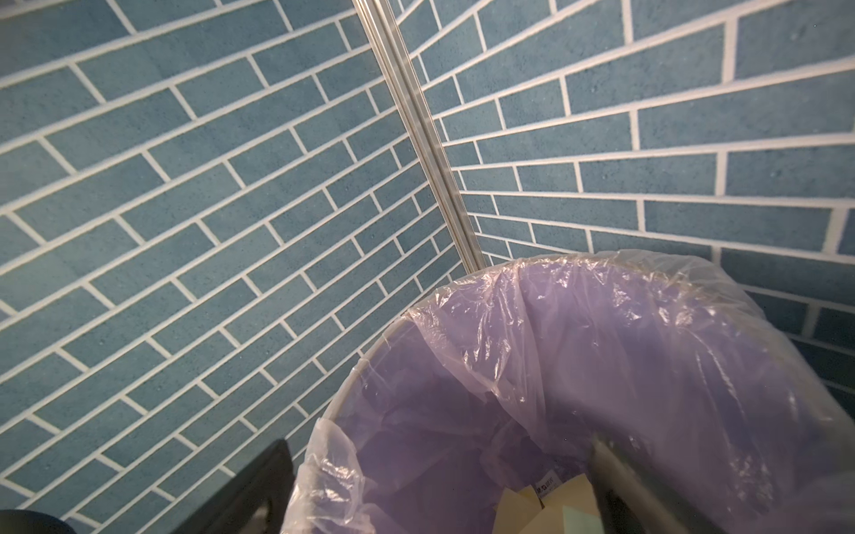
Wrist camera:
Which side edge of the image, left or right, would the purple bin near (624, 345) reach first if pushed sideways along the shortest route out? right
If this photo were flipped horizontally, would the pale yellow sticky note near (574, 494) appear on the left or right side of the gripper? left
